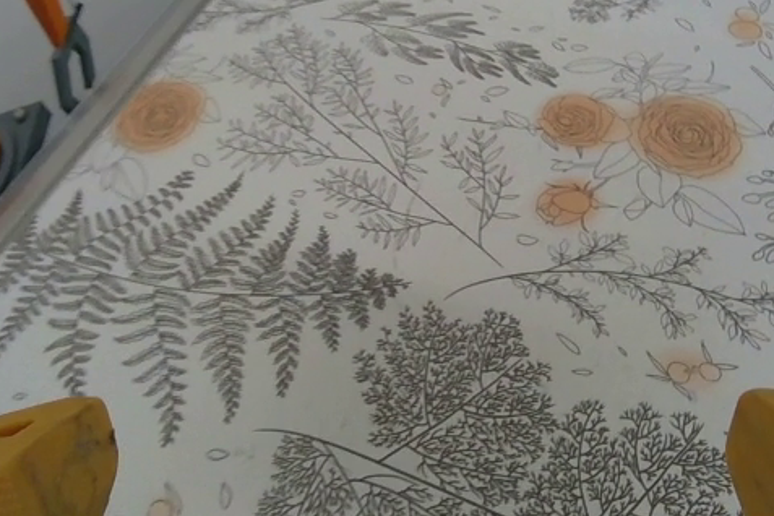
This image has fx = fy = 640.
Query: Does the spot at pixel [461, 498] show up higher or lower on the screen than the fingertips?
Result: Lower.
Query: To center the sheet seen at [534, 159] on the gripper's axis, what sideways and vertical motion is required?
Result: Right by 0.045 m / down by 0.023 m.
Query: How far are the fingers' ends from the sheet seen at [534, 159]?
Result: About 0.165 m.
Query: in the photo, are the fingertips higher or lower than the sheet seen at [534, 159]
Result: Lower.
